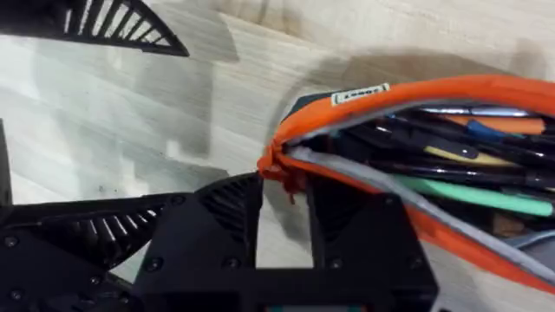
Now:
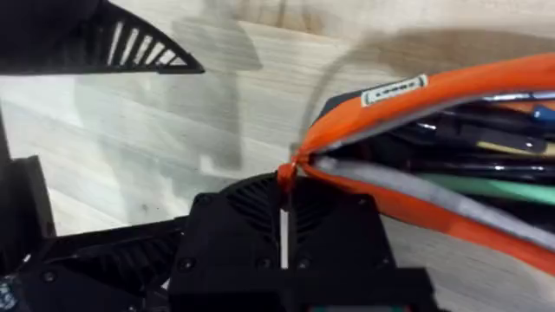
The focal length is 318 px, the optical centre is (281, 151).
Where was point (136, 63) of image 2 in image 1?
[122, 38]
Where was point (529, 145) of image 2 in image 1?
[465, 152]
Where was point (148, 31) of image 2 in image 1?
[138, 8]
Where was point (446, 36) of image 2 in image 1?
[406, 53]
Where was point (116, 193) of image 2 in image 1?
[70, 172]
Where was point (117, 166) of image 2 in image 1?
[74, 144]
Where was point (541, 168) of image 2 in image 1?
[474, 173]
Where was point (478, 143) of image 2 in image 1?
[425, 148]
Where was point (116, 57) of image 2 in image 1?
[102, 29]
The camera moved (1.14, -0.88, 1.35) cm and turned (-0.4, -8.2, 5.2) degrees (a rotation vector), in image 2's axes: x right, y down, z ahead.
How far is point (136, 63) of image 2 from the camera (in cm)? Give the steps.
Match in image 1: (122, 38)
Lens distortion: small
With the camera's turn undone = (122, 38) rotated by (0.4, 8.2, -5.2) degrees = (166, 54)
Shift in x = 166 - 136 = 30 px
Pixels from centre = 166 - 281 = -115 px
Depth = (focal length * move right - pixels from centre * move ahead) / shift = (318 * 1.14 - (-115) * 1.35) / 30 = (362.52 - (-155.25)) / 30 = 517.77 / 30 = 17.3 cm
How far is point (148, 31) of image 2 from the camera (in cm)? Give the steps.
Match in image 1: (138, 8)
Lens distortion: small
With the camera's turn undone = (138, 8) rotated by (0.4, 8.2, -5.2) degrees = (178, 24)
Shift in x = 178 - 148 = 30 px
Pixels from centre = 178 - 281 = -103 px
Depth = (focal length * move right - pixels from centre * move ahead) / shift = (318 * 1.14 - (-103) * 1.35) / 30 = (362.52 - (-139.05)) / 30 = 501.57 / 30 = 16.7 cm
